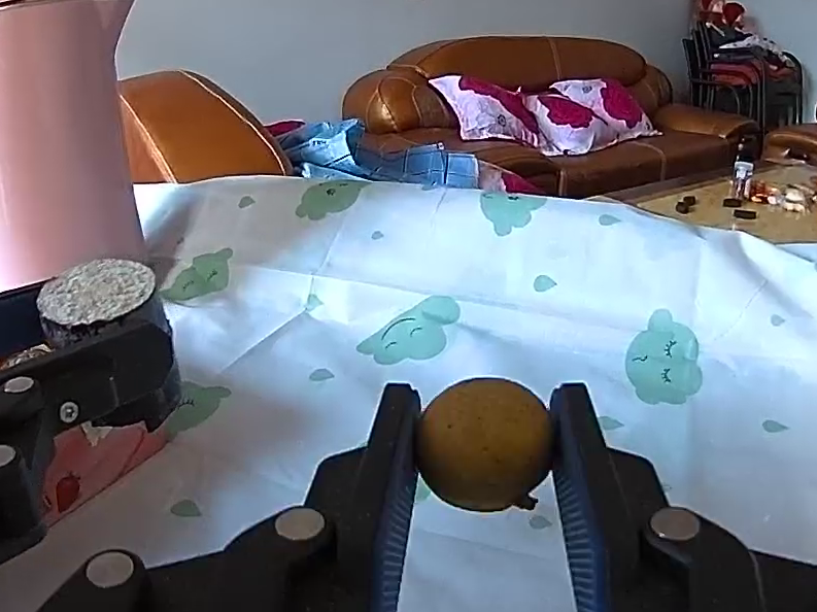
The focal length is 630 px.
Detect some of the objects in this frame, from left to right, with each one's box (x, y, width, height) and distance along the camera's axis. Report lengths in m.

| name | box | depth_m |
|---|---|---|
| brown leather armchair | [118, 70, 176, 113] | 1.284 |
| blue denim clothing | [278, 118, 201, 71] | 1.440 |
| brown leather sofa | [342, 36, 417, 161] | 2.568 |
| pink and white pillow | [431, 75, 116, 77] | 2.505 |
| pink and white pillow | [524, 90, 95, 66] | 2.694 |
| pink and white pillow | [548, 78, 111, 64] | 3.039 |

